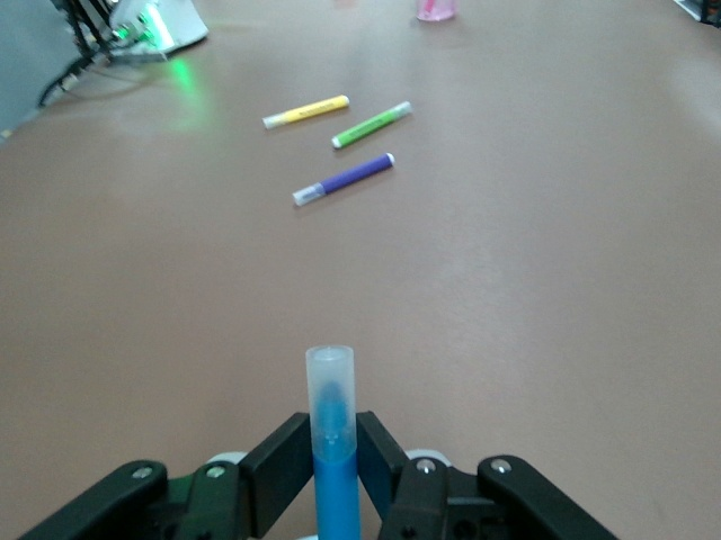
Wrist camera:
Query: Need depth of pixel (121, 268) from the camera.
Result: About 0.475 metres.
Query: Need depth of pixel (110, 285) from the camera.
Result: About 0.458 metres.
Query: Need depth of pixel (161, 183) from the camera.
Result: About 0.586 metres.
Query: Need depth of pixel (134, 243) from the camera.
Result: About 0.502 metres.
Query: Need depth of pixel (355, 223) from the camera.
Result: About 0.471 metres.
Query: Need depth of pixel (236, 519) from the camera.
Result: About 0.089 metres.
